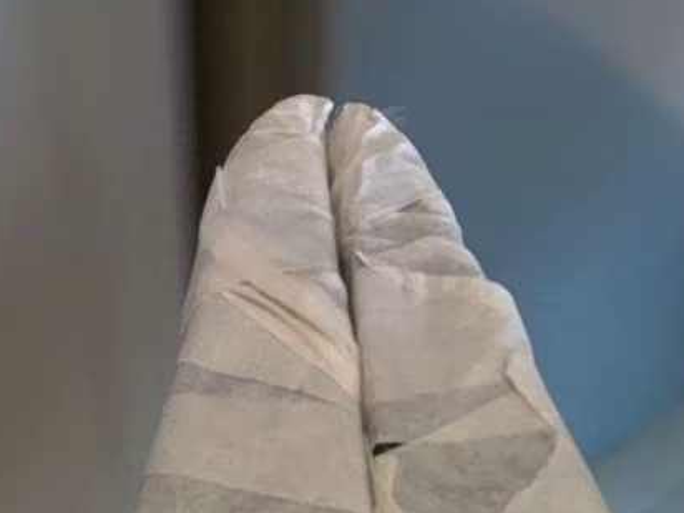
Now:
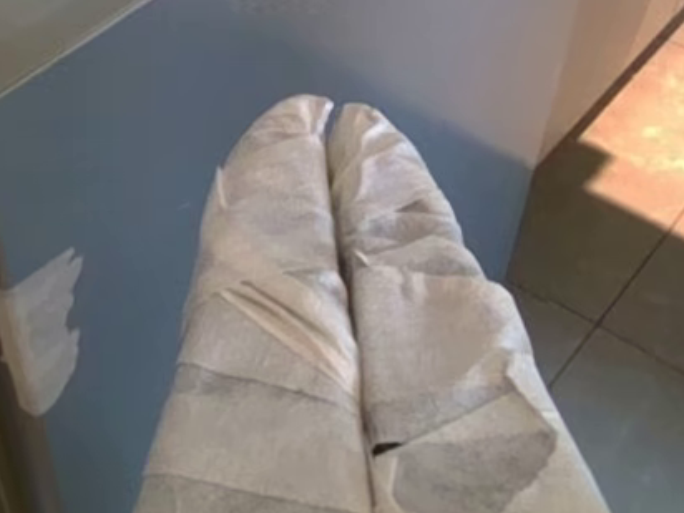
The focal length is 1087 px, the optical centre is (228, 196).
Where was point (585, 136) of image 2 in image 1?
out of view
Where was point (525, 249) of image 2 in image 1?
out of view
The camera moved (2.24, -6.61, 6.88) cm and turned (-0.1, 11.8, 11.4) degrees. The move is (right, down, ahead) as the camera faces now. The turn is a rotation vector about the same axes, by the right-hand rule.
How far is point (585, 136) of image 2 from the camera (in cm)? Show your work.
In image 1: out of view, so can't triangulate
Depth ≈ 152.2 cm
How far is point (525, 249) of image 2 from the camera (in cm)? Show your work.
In image 1: out of view, so can't triangulate
Depth ≈ 137.3 cm
